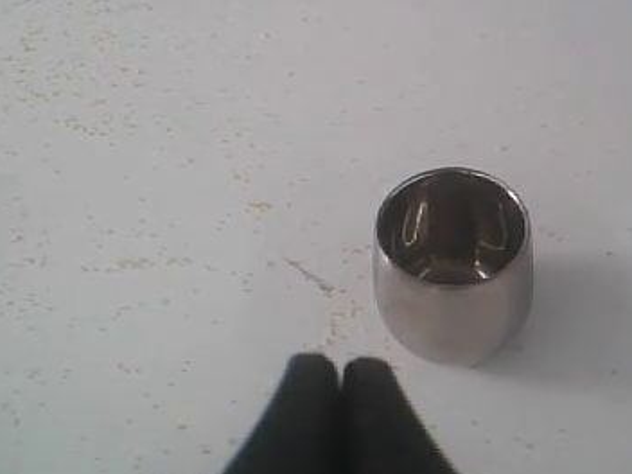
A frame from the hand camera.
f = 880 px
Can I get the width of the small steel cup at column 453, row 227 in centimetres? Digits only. 7.2
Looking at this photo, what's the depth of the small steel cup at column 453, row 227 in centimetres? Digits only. 45.2
